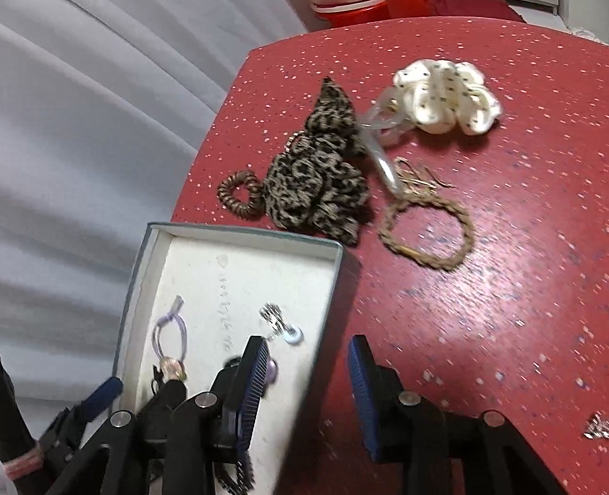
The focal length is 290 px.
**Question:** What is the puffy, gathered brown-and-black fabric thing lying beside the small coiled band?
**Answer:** It looks like a fabric scrunchie for tying hair.

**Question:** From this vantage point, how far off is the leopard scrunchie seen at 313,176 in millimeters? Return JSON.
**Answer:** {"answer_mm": 183}

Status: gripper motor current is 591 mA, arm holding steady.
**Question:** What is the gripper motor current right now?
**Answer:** The gripper motor current is 591 mA.

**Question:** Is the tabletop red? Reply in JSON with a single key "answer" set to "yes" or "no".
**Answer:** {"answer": "yes"}

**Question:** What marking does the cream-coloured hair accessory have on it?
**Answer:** small dark dots

